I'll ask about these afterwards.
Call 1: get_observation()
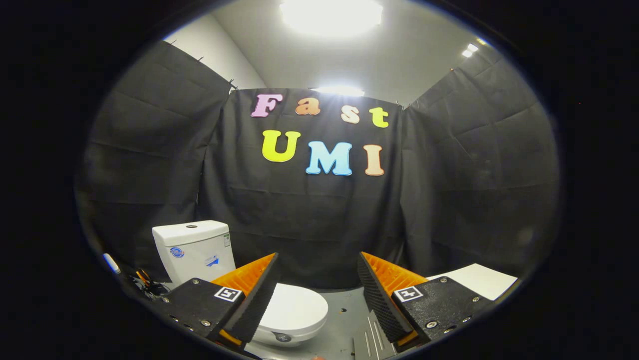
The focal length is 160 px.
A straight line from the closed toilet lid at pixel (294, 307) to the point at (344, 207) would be 88.2 centimeters long.
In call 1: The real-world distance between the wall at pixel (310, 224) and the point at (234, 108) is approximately 147.3 centimeters.
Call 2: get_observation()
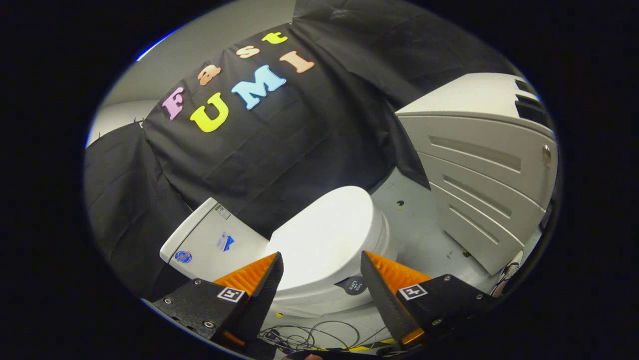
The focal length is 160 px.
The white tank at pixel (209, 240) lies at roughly 37.1 centimeters from the camera.
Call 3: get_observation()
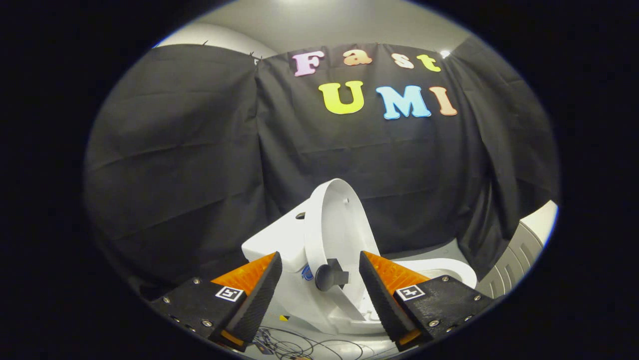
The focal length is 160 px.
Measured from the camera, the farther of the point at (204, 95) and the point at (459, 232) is the point at (459, 232).
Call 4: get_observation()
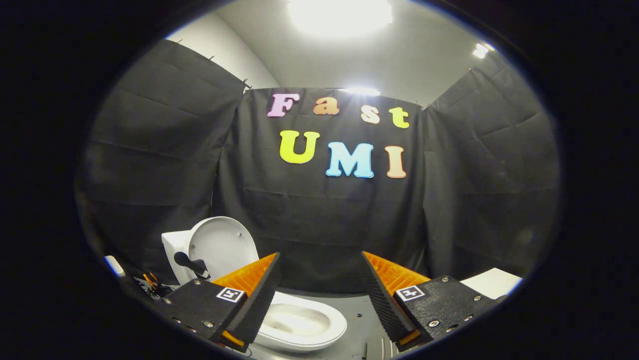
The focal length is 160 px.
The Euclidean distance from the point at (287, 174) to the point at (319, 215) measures 41.2 centimeters.
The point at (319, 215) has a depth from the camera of 111.5 centimeters.
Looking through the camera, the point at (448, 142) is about 91.1 centimeters away.
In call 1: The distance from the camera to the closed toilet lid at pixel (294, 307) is 40.8 centimeters.
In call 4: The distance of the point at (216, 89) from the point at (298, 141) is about 105.2 centimeters.
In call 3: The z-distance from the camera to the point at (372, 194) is 102.5 centimeters.
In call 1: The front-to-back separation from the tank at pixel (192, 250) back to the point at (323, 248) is 74.7 centimeters.
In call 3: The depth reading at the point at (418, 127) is 92.2 centimeters.
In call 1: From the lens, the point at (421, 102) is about 110.0 centimeters away.
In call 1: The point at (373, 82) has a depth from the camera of 247.3 centimeters.
